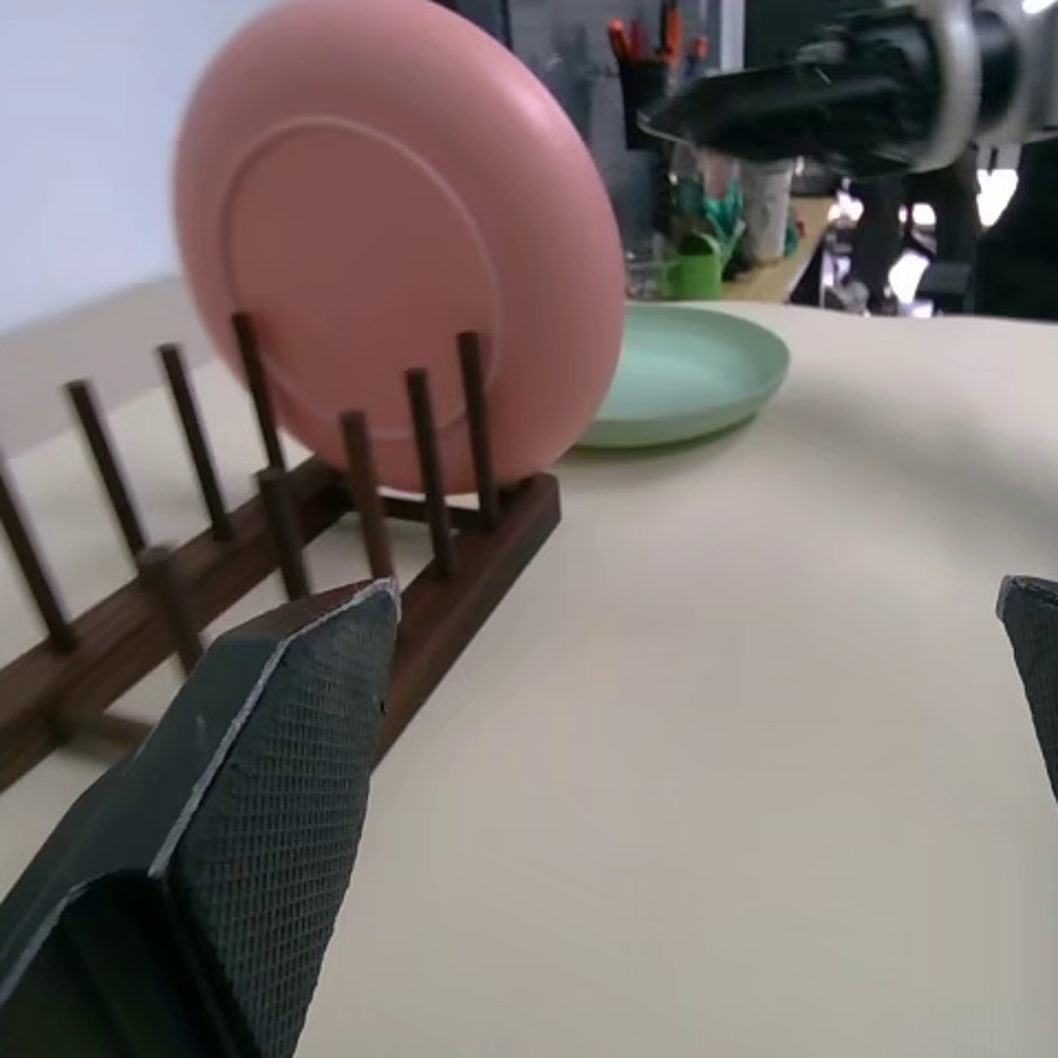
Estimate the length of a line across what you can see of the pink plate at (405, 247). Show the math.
Actual size ≈ 17.6 cm
Edges: (231, 44), (572, 442)
Size in the image = √((572 − 231)² + (442 − 44)²) = 524 px
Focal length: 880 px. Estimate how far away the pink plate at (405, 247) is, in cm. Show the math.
Distance = focal length × actual size / size in the image = 880 × 17.6 / 524 = 29.6 cm
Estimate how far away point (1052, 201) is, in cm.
88.7
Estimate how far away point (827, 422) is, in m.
0.464
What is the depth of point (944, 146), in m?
0.364
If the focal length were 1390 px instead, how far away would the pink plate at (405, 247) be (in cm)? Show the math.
Distance = focal length × actual size / size in the image = 1390 × 17.6 / 524 = 46.7 cm
